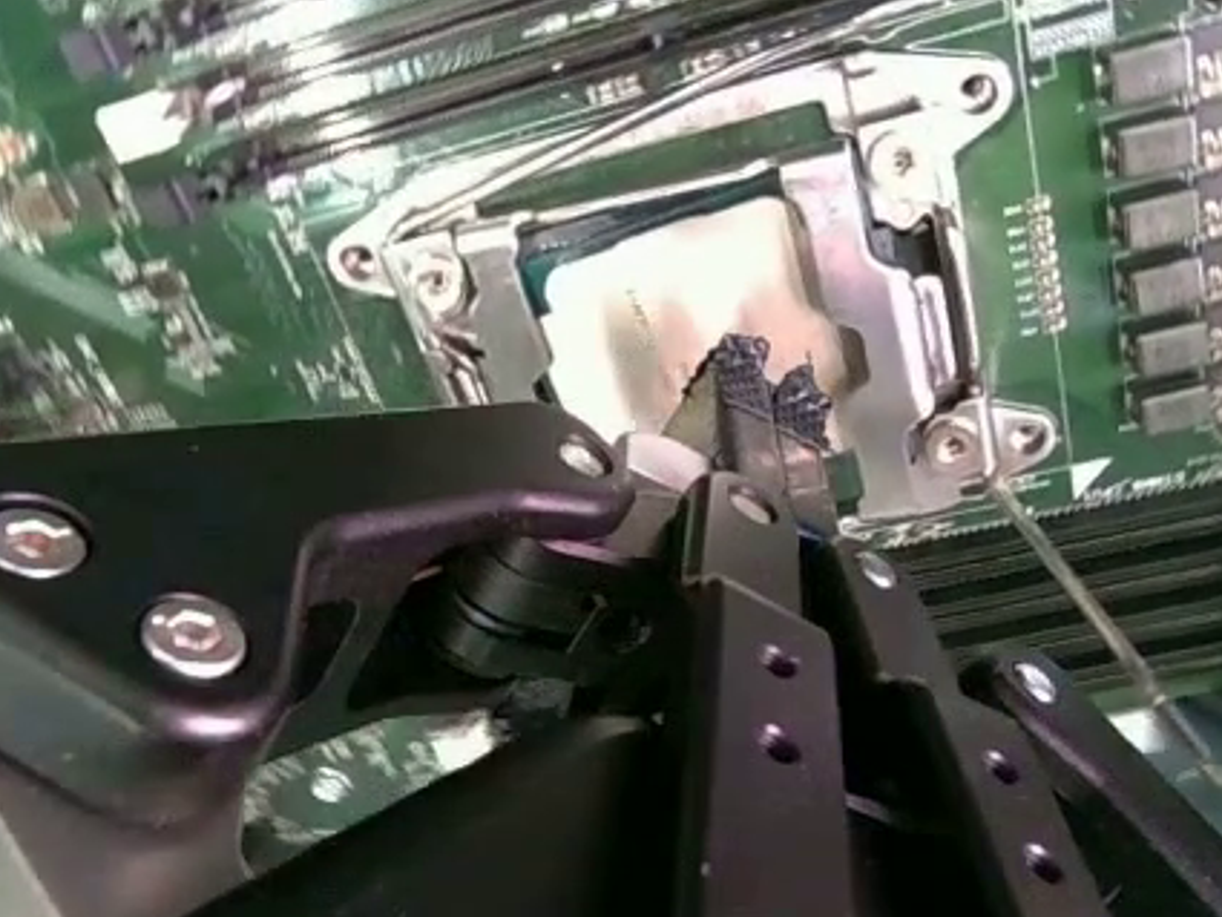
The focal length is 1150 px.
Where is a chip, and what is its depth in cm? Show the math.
Location: (1148, 73)
Endpoints: (1107, 80), (1191, 63)
Apparent span = sqrt((1191 - 1107)^2 + (80 - 63)^2) = 86 px
Actual span: about 1.1 cm
Distance from the camera = focal length * actual span / apparent span = 1150 * 1.1 / 86 = 14.7 cm
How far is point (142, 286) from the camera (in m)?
0.180
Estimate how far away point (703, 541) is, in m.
0.109
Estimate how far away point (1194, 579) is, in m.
0.193
